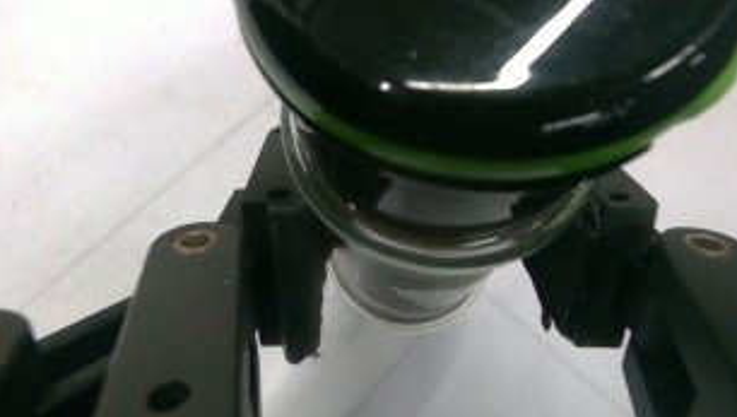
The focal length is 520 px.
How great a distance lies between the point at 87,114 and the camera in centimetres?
18.3

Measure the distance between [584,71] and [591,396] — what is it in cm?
14.2

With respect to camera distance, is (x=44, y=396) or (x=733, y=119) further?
(x=733, y=119)

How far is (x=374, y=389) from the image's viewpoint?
0.154 metres

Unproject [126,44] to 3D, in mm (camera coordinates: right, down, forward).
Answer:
(-88, -60, 194)

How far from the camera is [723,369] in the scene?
2.03 inches

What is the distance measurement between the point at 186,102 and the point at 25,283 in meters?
0.076

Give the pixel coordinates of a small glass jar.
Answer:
(420,247)

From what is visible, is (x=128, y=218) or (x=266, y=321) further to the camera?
(x=128, y=218)

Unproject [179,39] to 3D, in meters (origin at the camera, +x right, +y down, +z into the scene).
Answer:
(-0.070, -0.062, 0.196)

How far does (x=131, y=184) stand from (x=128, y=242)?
0.066 ft

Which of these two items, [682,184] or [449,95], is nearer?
[449,95]

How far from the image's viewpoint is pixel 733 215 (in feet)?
0.596

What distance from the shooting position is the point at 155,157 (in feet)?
0.585

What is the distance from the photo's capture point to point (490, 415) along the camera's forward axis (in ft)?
0.502

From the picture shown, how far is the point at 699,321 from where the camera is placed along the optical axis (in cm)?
5.8

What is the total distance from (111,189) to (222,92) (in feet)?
0.163

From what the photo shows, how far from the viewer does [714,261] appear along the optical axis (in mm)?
66
